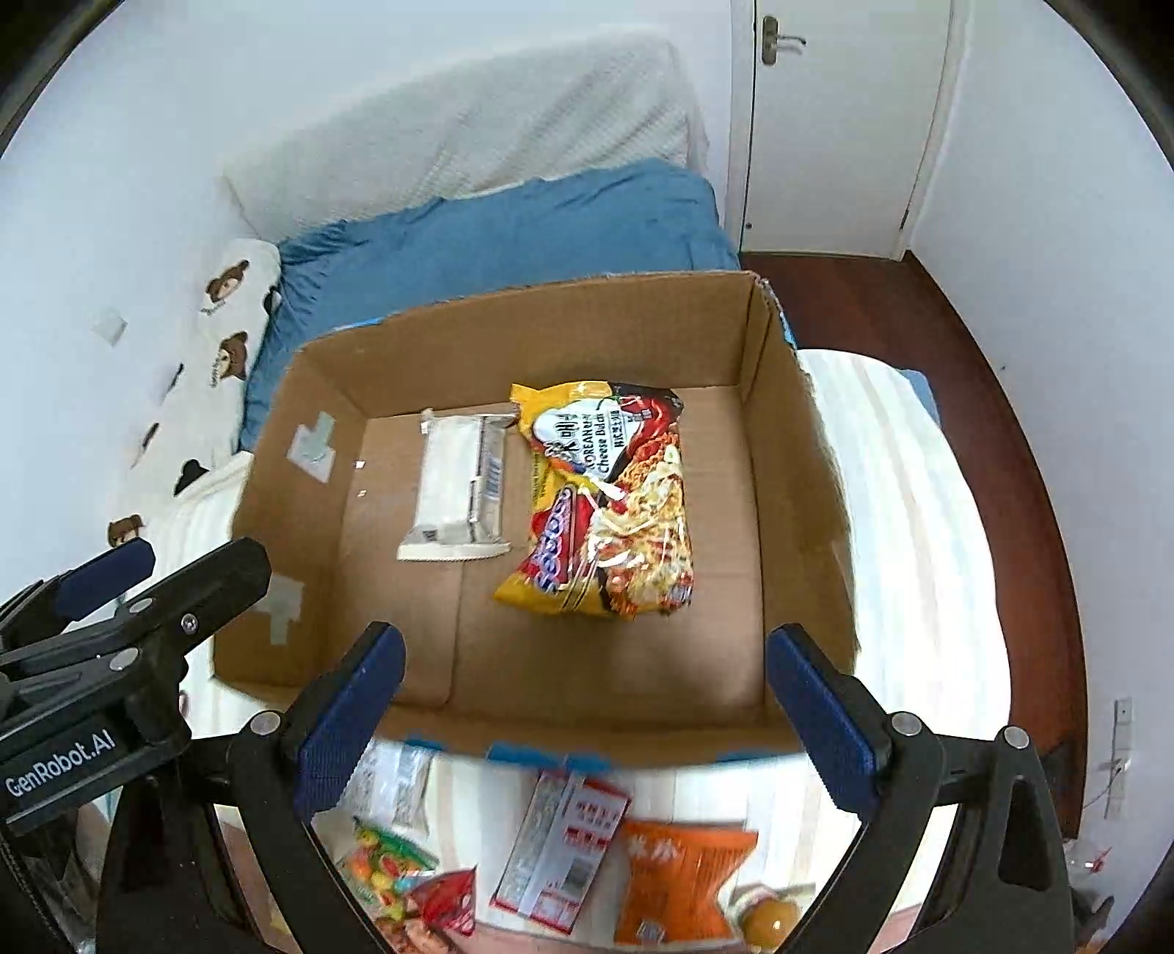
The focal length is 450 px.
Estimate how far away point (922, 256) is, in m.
1.328
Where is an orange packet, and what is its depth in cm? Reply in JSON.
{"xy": [679, 878], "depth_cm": 18.8}
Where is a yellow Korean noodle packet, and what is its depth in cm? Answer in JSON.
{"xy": [610, 500], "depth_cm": 25.5}
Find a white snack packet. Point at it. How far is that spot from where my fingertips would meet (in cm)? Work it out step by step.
Where the fingertips would meet: at (584, 624), depth ~ 12.9 cm
White snack packet: at (463, 489), depth ~ 29.0 cm
Forward = object depth - fingertip depth = 29.0 - 12.9 = 16.1 cm
Right of the fingertips ~ -7.8 cm
Down from the fingertips ~ -4.3 cm
Straight-line distance = sqrt(forward**2 + right**2 + down**2) = sqrt(16.1**2 + (-7.8)**2 + (-4.3)**2) = 18.4 cm
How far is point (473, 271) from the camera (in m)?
0.970
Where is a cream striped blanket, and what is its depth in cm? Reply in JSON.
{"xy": [910, 529], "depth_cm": 24.9}
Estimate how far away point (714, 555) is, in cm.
27.0
